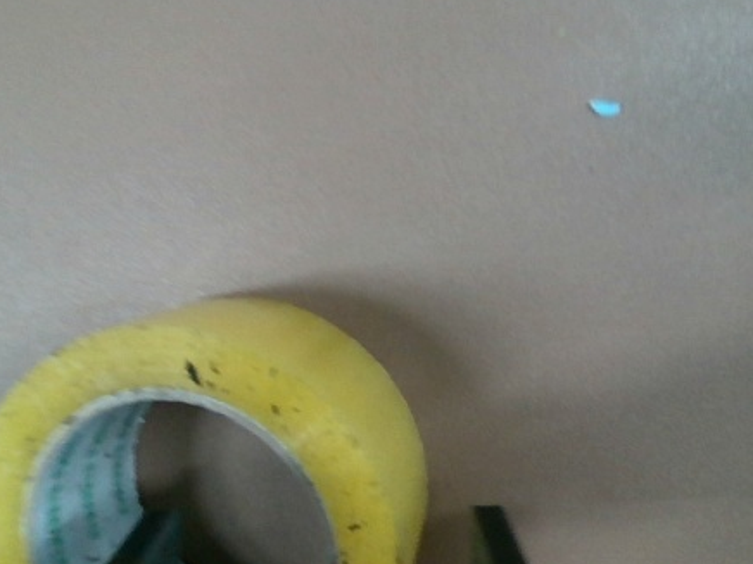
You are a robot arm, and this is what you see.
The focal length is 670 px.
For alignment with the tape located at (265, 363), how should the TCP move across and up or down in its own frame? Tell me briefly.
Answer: 0.4 inches left and 1.9 inches up, then it's aligned.
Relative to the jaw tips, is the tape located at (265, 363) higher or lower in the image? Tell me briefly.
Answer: In the image, the tape located at (265, 363) appears higher than the jaw tips.
